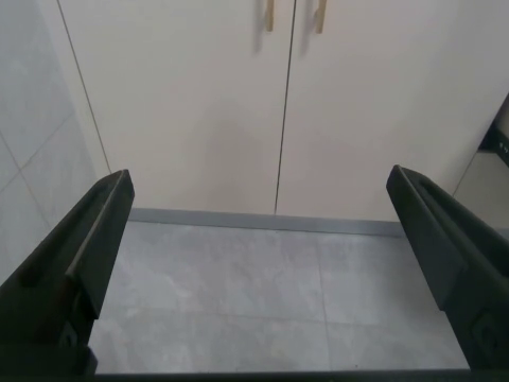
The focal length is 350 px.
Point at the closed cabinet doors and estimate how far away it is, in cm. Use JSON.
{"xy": [216, 96], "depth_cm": 67.4}
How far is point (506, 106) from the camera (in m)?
0.65
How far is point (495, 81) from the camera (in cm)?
61.8
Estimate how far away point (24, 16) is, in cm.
53.5
